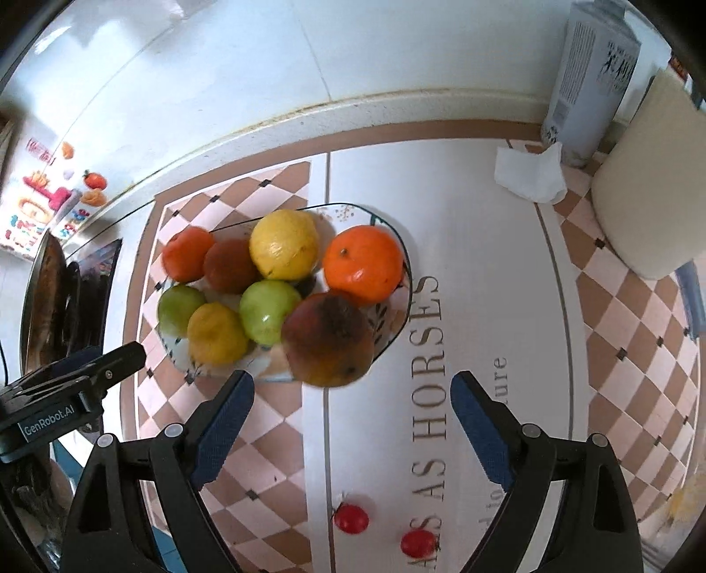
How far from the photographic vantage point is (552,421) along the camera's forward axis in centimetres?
17.7

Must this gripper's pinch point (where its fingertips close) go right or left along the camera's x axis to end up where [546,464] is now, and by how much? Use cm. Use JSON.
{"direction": "right", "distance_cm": 5.3}

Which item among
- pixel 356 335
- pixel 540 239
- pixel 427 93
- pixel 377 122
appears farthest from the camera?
pixel 377 122

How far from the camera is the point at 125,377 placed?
12.3 centimetres

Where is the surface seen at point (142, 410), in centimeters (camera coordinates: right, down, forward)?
(-29.0, 15.4, 27.3)

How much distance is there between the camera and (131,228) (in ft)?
1.261

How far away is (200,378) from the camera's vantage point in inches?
10.37

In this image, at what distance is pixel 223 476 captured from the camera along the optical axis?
0.228 meters

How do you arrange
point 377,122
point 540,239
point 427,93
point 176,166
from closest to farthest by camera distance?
1. point 540,239
2. point 427,93
3. point 377,122
4. point 176,166

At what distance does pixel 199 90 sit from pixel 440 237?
1.095 feet

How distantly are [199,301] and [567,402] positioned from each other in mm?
362

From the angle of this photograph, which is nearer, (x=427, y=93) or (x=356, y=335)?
(x=356, y=335)

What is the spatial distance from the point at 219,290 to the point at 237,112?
0.779 ft

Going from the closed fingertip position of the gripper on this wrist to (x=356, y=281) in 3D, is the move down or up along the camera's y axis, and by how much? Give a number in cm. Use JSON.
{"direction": "up", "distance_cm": 4.9}

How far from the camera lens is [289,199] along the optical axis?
0.298m

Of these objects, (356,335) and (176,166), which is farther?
(176,166)

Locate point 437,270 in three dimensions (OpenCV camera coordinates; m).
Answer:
(0.078, -0.026, 0.238)

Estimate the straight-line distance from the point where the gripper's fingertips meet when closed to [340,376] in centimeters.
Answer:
4.0

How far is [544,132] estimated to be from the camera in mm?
232

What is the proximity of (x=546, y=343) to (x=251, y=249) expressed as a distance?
0.275 meters

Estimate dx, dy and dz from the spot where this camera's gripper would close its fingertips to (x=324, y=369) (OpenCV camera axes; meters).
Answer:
(-0.017, 0.006, 0.033)

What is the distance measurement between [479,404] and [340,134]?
0.345m

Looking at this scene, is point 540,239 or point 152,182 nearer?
point 540,239

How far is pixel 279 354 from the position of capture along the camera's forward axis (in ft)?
0.784

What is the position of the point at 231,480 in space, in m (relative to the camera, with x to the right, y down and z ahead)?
(-0.129, 0.194, 0.225)

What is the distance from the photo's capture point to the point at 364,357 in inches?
6.66

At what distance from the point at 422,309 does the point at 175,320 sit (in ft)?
0.767
